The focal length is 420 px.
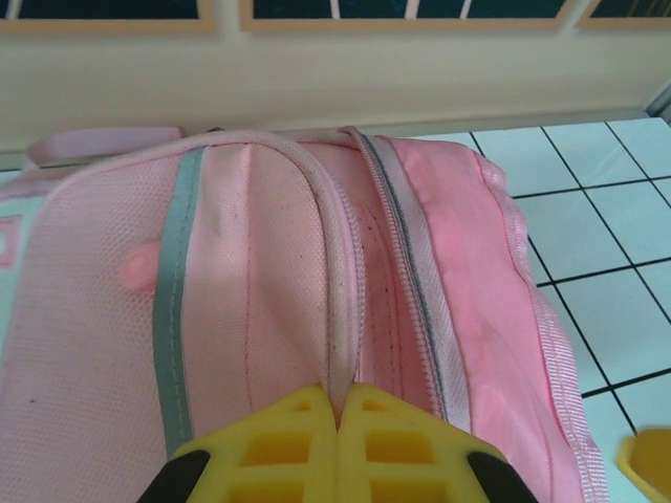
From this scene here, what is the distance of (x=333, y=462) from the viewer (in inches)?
2.41

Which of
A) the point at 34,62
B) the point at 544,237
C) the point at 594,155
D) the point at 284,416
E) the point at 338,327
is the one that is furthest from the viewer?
the point at 594,155

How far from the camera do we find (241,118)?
0.42 meters

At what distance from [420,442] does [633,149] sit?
1.946 ft

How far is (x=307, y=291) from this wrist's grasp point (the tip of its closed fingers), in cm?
3.0

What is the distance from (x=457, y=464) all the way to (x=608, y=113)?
63.2cm

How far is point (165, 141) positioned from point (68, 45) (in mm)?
107

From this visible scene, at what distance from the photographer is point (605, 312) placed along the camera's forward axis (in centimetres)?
38.4

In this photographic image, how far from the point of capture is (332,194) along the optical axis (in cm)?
11.2

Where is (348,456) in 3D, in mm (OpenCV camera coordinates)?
(2, 31, 63)

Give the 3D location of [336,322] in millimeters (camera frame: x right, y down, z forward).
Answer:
(1, 16, 97)

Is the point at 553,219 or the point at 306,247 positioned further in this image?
the point at 553,219

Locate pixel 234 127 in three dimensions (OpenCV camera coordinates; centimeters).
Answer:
(-10.2, -13.1, 42.7)

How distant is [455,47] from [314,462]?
0.45m

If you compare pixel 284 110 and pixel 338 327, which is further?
pixel 284 110

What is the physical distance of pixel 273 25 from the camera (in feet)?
1.15

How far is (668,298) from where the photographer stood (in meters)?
0.40

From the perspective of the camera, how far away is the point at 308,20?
0.36m

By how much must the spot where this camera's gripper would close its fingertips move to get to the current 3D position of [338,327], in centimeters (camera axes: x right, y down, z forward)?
(0.0, -1.7, 0.3)

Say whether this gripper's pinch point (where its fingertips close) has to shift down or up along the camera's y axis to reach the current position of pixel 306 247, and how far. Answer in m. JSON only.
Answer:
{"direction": "up", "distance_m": 0.036}

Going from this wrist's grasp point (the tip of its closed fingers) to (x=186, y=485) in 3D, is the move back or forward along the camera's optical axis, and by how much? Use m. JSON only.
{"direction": "back", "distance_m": 0.038}

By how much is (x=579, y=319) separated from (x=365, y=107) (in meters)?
0.30

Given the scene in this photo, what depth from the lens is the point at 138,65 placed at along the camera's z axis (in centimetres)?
35.0

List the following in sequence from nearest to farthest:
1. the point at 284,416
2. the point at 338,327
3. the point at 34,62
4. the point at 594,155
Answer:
the point at 284,416 → the point at 338,327 → the point at 34,62 → the point at 594,155

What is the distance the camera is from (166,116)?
0.40 metres

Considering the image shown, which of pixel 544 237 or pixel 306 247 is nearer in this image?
pixel 306 247

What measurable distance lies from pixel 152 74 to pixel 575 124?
19.31 inches
